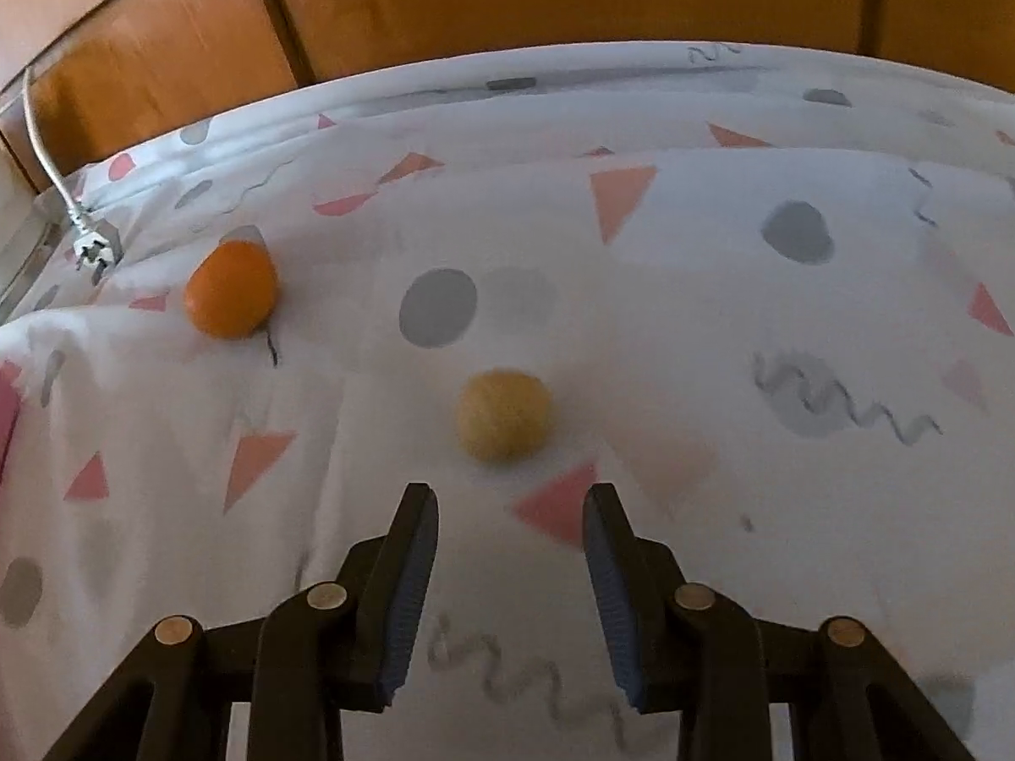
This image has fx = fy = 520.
Q1. I want to know how far the small yellow-brown fruit @ (503, 415) is from the camera.
A1. 5.3 in.

Q2. Can you estimate how wide the small yellow-brown fruit @ (503, 415) actually is?
A2. 1.0 in.

Q3. How much distance separates the camera from the orange @ (231, 292)?
A3. 6.8 in.

